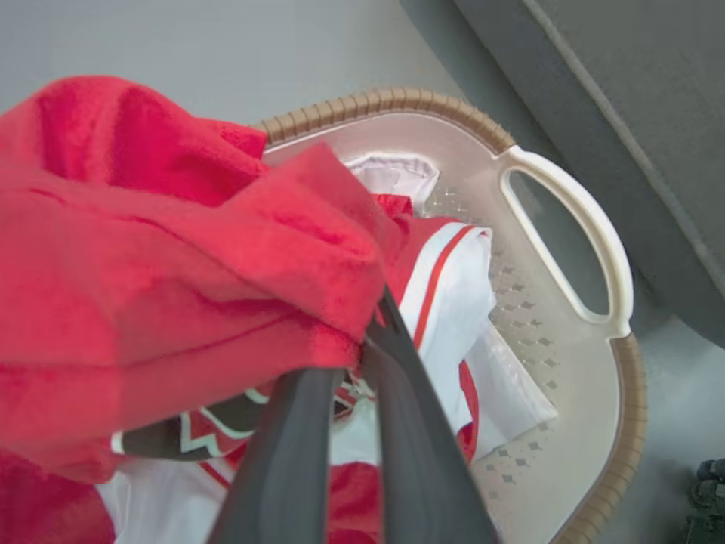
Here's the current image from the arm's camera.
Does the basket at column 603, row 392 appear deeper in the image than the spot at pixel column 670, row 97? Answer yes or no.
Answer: no
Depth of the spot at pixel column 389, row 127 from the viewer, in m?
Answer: 0.232m
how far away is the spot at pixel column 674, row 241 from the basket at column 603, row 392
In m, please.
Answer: 0.187m
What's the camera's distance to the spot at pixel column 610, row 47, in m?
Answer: 0.268m
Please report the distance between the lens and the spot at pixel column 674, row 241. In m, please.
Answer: 0.302m
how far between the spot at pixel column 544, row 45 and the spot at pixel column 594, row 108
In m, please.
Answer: 0.067m
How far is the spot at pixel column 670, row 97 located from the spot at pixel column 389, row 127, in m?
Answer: 0.199m
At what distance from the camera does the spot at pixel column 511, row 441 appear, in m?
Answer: 0.223m
